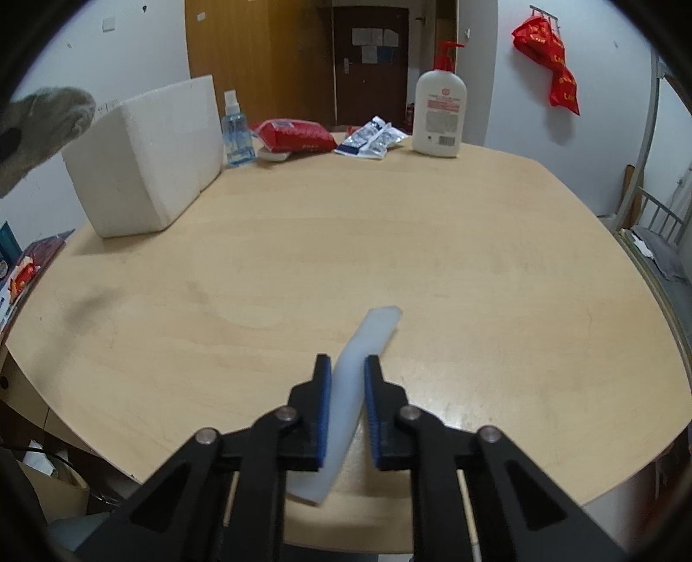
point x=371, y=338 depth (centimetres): 13.5
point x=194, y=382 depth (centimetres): 12.9
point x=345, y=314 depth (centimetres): 16.3
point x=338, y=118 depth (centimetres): 338.3
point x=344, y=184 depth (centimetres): 28.8
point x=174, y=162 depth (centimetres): 23.0
